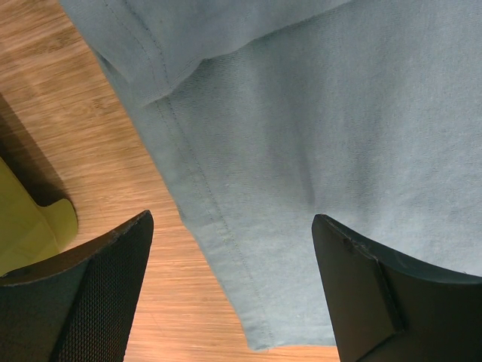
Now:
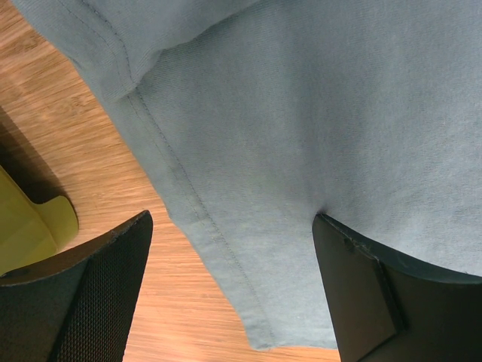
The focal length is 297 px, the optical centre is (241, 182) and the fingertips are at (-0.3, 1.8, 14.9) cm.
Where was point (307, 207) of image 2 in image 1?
[320, 208]
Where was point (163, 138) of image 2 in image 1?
[186, 142]
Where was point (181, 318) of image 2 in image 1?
[177, 323]
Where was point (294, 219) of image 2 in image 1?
[306, 220]
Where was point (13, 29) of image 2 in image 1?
[40, 29]
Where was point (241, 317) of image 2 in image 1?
[241, 318]
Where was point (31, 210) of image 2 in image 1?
[36, 211]
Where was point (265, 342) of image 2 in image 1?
[264, 343]
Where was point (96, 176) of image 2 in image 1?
[105, 178]
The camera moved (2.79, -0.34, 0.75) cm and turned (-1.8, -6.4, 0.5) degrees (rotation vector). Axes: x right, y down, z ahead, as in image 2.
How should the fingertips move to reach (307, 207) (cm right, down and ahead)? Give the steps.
Match in image 1: (320, 208)
Lens distortion: small
With the camera's turn undone = (320, 208) rotated by (1.8, 6.4, -0.5) degrees = (357, 199)
Shift in x = 357 - 307 = 50 px
Pixels from centre = 357 - 241 = 116 px
Depth = (focal length * move right - pixels from centre * move ahead) / shift = (297 * 2.79 - 116 * 0.75) / 50 = (828.63 - 87) / 50 = 741.63 / 50 = 14.8 cm
Right of the camera = (x - centre x) * depth / focal length = (307 - 241) * 14.8 / 297 = 3.3 cm
Down from the camera = (y - centre y) * depth / focal length = (207 - 182) * 14.8 / 297 = 1.2 cm
From the fingertips = (right, down, depth) - fingertips = (3.3, 1.2, 14.8) - (-0.3, 1.8, 14.9) = (3.6, -0.6, -0.1) cm
If I closed now, would that point be between the fingertips? maybe
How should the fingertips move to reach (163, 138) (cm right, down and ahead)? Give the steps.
Match in image 1: (186, 142)
Lens distortion: small
With the camera's turn undone = (186, 142) rotated by (1.8, 6.4, -0.5) degrees = (219, 133)
Shift in x = 219 - 163 = 56 px
Pixels from centre = 219 - 241 = -22 px
Depth = (focal length * move right - pixels from centre * move ahead) / shift = (297 * 2.79 - (-22) * 0.75) / 56 = (828.63 - (-16.5)) / 56 = 845.13 / 56 = 15.1 cm
Right of the camera = (x - centre x) * depth / focal length = (163 - 241) * 15.1 / 297 = -4.0 cm
Down from the camera = (y - centre y) * depth / focal length = (138 - 182) * 15.1 / 297 = -2.2 cm
From the fingertips = (right, down, depth) - fingertips = (-4.0, -2.2, 15.1) - (-0.3, 1.8, 14.9) = (-3.7, -4.0, 0.2) cm
If I closed now, would that point be between the fingertips? no
